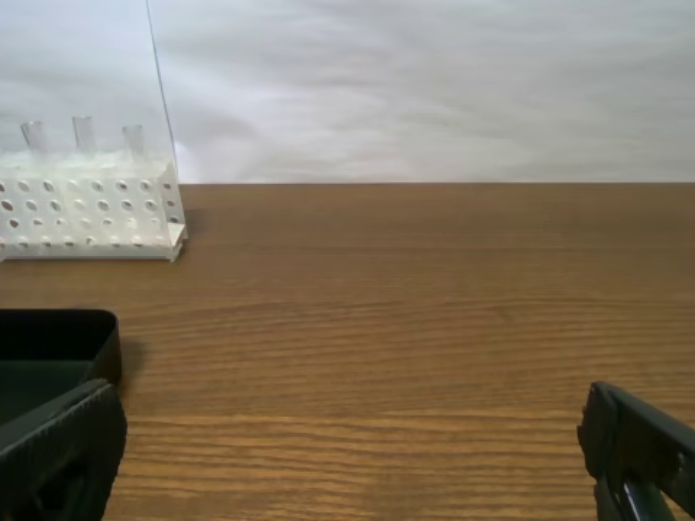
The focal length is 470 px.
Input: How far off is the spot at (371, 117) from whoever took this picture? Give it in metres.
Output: Close to 0.586 m.
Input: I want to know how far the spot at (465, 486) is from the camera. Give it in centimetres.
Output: Its depth is about 26.4 cm.
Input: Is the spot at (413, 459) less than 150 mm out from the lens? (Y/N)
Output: N
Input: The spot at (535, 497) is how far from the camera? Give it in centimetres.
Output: Around 25.8 cm.
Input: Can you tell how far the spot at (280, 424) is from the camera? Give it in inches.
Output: Close to 11.8 in.
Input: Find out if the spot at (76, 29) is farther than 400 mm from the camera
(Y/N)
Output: Y
